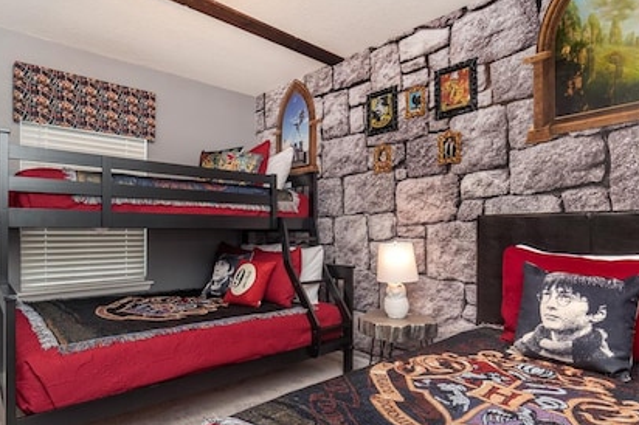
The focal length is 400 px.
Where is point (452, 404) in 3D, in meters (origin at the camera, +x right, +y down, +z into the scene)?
(0.40, 0.58, 1.23)

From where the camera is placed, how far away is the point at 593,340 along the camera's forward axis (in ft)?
5.15

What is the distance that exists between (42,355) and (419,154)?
2432mm

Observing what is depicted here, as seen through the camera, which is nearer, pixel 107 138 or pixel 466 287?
pixel 466 287

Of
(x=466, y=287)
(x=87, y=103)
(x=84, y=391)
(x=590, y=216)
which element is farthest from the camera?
(x=87, y=103)

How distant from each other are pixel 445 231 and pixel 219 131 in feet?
7.71

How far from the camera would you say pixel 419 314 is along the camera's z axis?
109 inches

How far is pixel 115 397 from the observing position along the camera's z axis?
1.80 metres

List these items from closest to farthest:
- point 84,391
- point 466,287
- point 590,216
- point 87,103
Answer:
point 84,391 → point 590,216 → point 466,287 → point 87,103

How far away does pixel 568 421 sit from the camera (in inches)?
45.0

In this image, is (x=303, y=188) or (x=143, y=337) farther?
(x=303, y=188)

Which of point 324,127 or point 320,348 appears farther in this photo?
point 324,127

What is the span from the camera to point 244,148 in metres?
3.76

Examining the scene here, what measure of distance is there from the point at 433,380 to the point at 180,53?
9.72ft

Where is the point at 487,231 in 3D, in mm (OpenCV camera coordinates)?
(986, 117, 2433)

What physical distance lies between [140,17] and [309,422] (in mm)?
2688

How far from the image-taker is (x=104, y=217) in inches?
84.1

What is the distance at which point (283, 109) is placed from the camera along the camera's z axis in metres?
3.87

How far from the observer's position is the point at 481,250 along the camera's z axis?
96.6 inches

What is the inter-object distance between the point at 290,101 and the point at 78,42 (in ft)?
5.78

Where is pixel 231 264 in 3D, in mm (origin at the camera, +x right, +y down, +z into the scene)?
(-671, 396, 3023)

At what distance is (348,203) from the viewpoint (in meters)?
3.30

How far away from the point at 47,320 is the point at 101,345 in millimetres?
514
